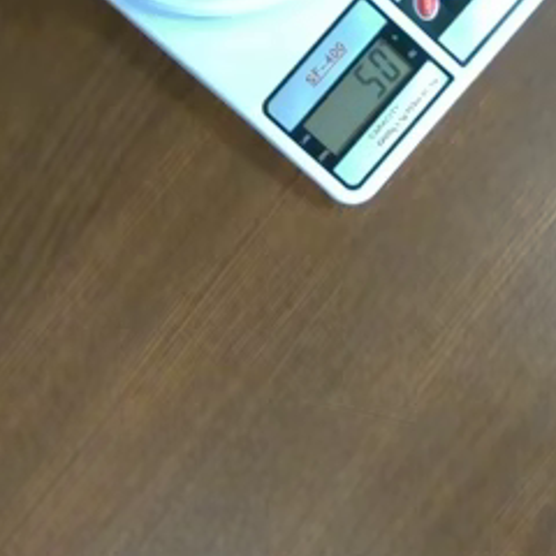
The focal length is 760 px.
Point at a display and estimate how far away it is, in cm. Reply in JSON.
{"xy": [378, 72], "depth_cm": 32.9}
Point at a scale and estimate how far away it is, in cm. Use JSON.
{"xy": [344, 33], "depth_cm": 32.7}
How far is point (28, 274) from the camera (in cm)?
34.5
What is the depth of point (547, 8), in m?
0.348
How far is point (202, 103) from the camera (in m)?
0.348
